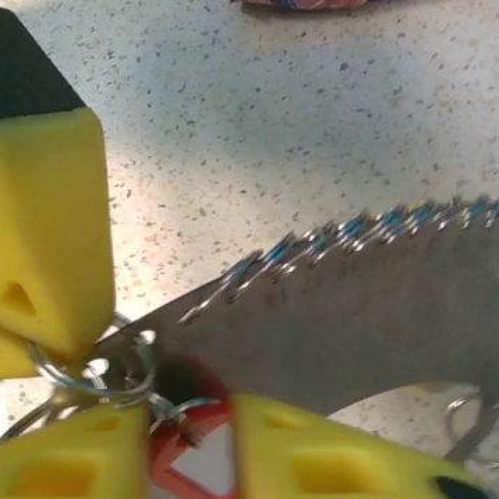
Prompt: Is the gripper lined up with the red-tagged key to within 3 cm?
1) No
2) Yes
Response: 2

Prompt: Work out how far the red-tagged key is from the camera's viewpoint.
1) 2 cm
2) 6 cm
3) 3 cm
4) 10 cm
Response: 4

